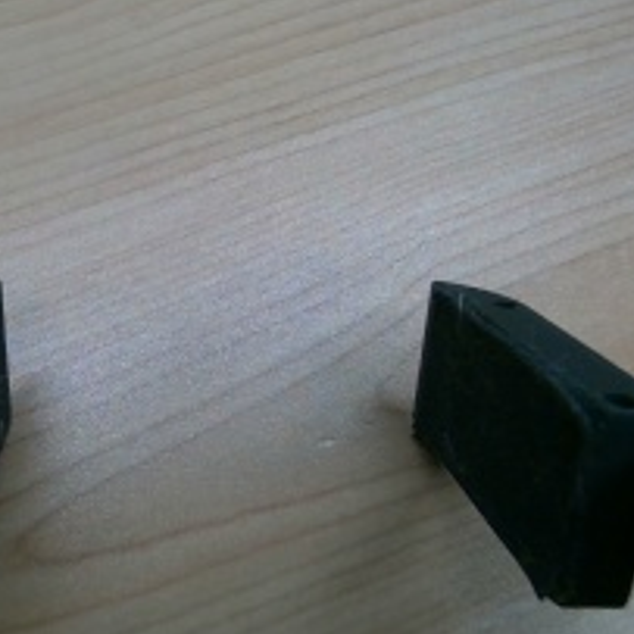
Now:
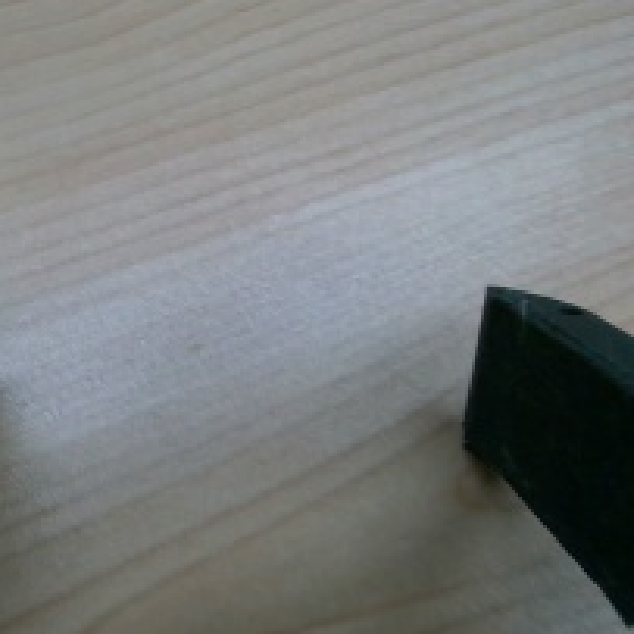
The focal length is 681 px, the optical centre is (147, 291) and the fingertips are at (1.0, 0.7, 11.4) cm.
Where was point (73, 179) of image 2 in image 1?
[30, 134]
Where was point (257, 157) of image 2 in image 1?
[201, 114]
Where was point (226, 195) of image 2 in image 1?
[172, 145]
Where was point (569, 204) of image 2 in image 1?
[486, 151]
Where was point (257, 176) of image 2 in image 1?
[201, 130]
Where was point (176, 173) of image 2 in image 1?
[127, 128]
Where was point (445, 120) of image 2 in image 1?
[375, 79]
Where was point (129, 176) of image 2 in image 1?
[83, 132]
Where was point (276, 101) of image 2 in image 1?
[219, 64]
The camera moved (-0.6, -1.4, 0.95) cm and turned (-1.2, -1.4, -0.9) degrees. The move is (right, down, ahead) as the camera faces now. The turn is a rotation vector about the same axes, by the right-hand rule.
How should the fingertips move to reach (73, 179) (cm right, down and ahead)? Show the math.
Match in image 1: (30, 134)
Lens distortion: small
With the camera's turn undone = (30, 134) rotated by (1.2, 1.4, 0.9) degrees = (49, 118)
Parallax in y = 118 - 179 = -61 px
Pixels from centre = 118 - 291 = -173 px
Depth = (focal length * move down - pixels from centre * move ahead) / parallax = (681 * (-1.4) - (-173) * 0.95) / (-61) = (-953.4 - (-164.35)) / (-61) = -789.05 / (-61) = 12.9 cm
Right of the camera = (x - centre x) * depth / focal length = (73 - 147) * 12.9 / 681 = -1.4 cm
Down from the camera = (y - centre y) * depth / focal length = (179 - 291) * 12.9 / 681 = -2.1 cm
From the fingertips = (right, down, depth) - fingertips = (-1.4, -2.1, 12.9) - (1.0, 0.7, 11.4) = (-2.4, -2.8, 1.5) cm
Between the fingers? no
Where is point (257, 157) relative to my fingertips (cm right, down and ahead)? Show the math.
Match in image 1: (201, 114)
Lens distortion: small
With the camera's turn undone = (201, 114) rotated by (1.2, 1.4, 0.9) degrees = (221, 99)
Parallax in y = 99 - 157 = -58 px
Pixels from centre = 99 - 291 = -192 px
Depth = (focal length * move down - pixels from centre * move ahead) / parallax = (681 * (-1.4) - (-192) * 0.95) / (-58) = (-953.4 - (-182.4)) / (-58) = -771 / (-58) = 13.3 cm
Right of the camera = (x - centre x) * depth / focal length = (257 - 147) * 13.3 / 681 = 2.1 cm
Down from the camera = (y - centre y) * depth / focal length = (157 - 291) * 13.3 / 681 = -2.6 cm
From the fingertips = (right, down, depth) - fingertips = (2.1, -2.6, 13.3) - (1.0, 0.7, 11.4) = (1.1, -3.3, 1.9) cm
Between the fingers? no
